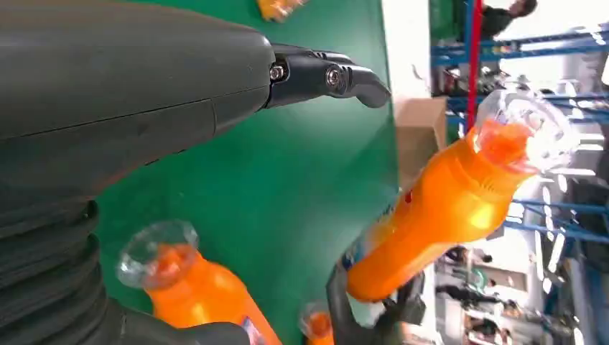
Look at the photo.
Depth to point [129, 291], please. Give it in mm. ~255 mm
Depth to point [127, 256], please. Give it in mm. ~240 mm
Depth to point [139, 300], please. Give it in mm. ~266 mm
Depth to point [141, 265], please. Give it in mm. ~239 mm
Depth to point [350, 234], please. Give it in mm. ~665 mm
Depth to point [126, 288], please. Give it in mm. ~252 mm
